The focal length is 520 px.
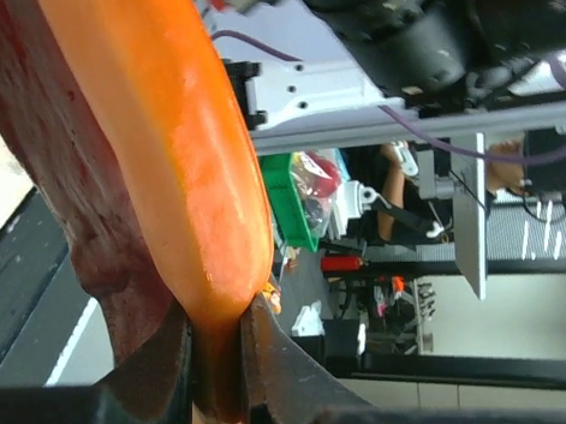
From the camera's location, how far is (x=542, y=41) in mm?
218

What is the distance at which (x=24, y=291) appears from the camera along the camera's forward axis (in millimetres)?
397

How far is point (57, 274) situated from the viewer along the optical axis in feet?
1.423

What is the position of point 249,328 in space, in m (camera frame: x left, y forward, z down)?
(0.007, 0.110, 0.025)

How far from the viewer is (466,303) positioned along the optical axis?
492.1 centimetres

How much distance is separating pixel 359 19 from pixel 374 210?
165.2cm

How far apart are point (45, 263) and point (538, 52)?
380 mm

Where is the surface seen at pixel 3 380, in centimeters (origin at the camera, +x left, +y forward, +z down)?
(21.2, 36.6, 12.8)

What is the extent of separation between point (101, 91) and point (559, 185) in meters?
1.028

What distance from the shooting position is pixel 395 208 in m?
1.649

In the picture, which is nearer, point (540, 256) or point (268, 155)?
point (268, 155)

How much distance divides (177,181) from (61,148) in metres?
0.037

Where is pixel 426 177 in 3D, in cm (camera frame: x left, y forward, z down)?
(-27.8, 107.0, -6.7)

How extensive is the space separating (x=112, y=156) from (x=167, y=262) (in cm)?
2.7

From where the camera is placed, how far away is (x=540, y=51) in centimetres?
22.4

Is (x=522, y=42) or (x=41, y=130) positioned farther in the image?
(x=522, y=42)

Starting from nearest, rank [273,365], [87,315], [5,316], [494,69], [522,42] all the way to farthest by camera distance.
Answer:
1. [273,365]
2. [522,42]
3. [494,69]
4. [5,316]
5. [87,315]

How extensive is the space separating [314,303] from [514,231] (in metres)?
1.862

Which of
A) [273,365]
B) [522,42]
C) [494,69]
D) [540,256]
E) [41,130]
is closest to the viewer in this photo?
[273,365]

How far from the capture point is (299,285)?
4.496 meters

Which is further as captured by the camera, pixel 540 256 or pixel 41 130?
pixel 540 256

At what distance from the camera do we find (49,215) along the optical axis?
43.4cm

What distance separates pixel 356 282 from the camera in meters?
5.680
